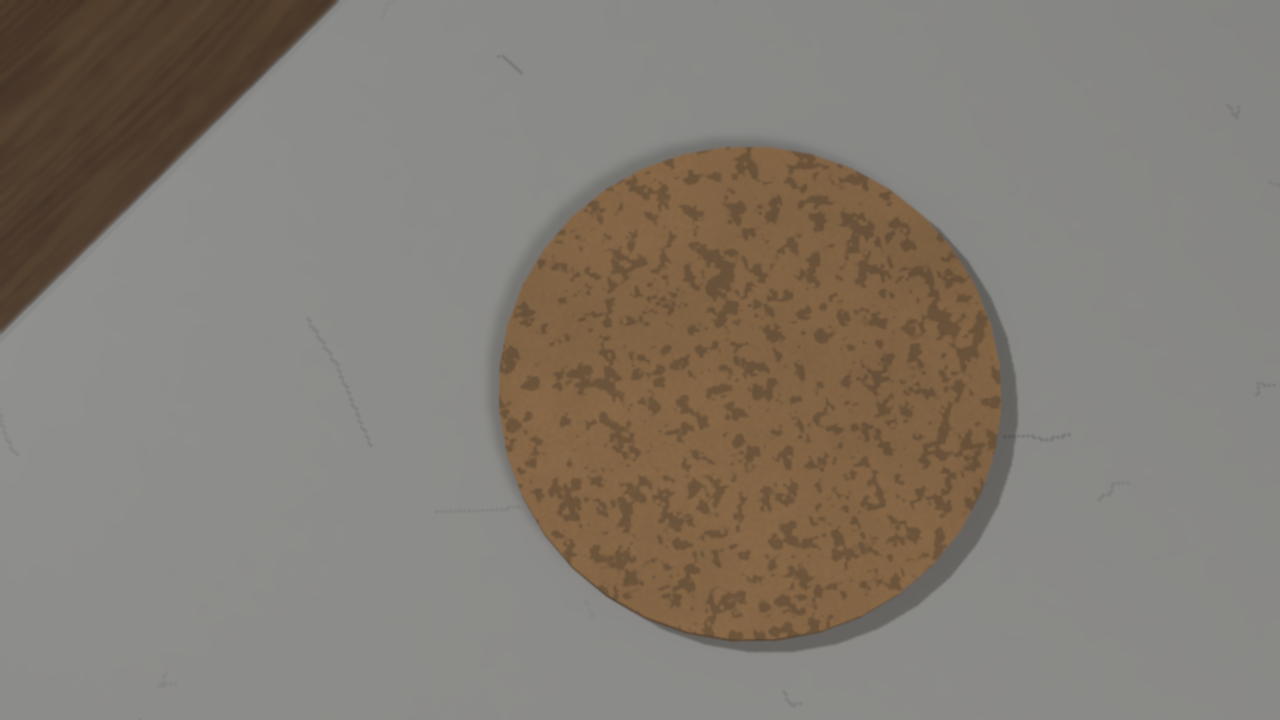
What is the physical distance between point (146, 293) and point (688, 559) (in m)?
0.115

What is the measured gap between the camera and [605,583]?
17.67 inches

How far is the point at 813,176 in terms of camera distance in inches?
18.31

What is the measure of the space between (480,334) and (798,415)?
6.2 centimetres

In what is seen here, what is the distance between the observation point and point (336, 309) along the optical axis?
463 millimetres

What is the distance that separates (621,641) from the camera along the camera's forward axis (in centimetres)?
45.1

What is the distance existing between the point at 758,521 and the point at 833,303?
1.73 inches

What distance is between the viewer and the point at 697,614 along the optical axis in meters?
0.448

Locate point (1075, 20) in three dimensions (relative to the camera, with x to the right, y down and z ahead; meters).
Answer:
(0.085, -0.066, 0.476)

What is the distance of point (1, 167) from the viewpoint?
4.637ft

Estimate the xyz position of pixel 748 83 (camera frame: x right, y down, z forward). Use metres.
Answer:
(0.021, -0.054, 0.473)

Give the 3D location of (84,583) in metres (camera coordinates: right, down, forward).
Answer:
(-0.103, 0.042, 0.452)

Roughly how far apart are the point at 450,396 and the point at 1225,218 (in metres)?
0.153

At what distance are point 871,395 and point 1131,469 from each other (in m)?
0.051

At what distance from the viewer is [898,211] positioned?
0.464 meters

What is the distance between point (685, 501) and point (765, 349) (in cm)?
3.3

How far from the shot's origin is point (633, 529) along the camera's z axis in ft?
1.480

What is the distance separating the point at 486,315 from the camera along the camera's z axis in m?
0.463
